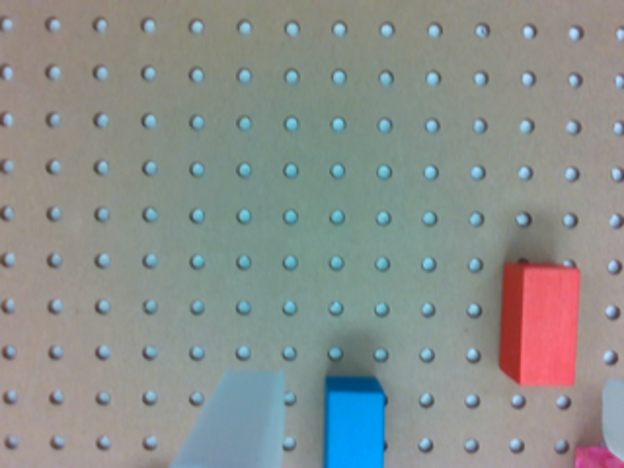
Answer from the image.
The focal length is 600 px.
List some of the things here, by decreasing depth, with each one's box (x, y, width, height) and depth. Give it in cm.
1. blue block: [326, 376, 60, 92], 30.1 cm
2. red block: [499, 263, 82, 123], 29.9 cm

